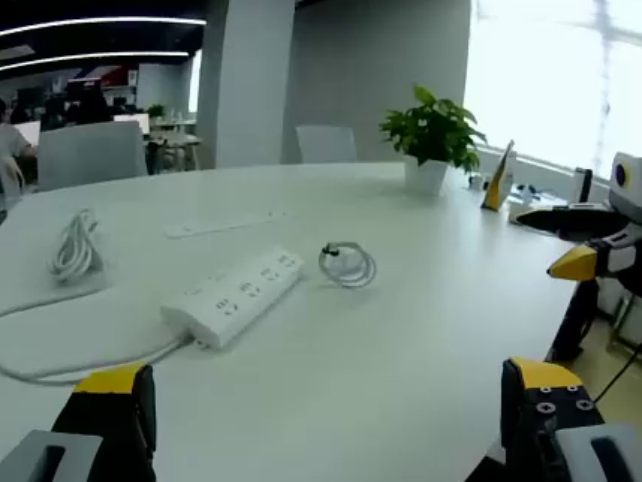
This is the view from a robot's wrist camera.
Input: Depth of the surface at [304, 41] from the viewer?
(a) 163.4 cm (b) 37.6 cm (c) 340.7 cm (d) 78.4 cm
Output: (c)
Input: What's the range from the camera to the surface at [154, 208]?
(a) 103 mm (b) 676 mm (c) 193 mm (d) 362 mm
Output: (b)
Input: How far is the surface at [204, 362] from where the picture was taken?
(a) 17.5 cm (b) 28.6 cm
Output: (b)
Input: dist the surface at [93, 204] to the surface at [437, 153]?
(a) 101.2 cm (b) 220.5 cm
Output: (a)
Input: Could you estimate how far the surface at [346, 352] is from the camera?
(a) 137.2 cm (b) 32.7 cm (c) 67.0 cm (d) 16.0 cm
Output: (b)
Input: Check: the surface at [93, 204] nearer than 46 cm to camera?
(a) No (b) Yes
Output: (a)
